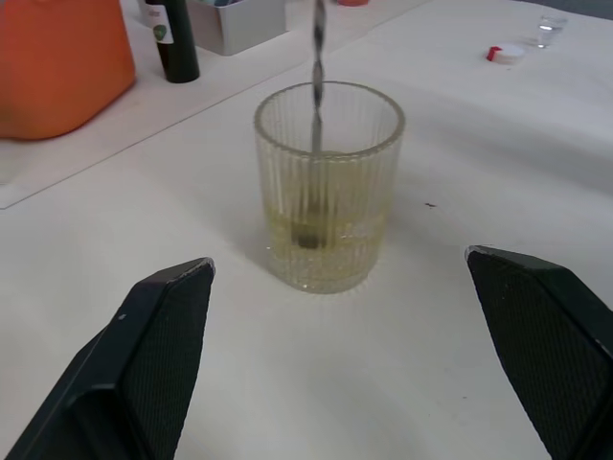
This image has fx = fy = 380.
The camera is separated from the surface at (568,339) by 64 millimeters.
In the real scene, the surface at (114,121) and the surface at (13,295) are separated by 193 millimeters, point to point.
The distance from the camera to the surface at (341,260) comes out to 201 millimeters.
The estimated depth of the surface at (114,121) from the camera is 350 millimeters.
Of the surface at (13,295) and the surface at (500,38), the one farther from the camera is the surface at (500,38).
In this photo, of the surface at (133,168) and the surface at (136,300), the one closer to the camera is the surface at (136,300).
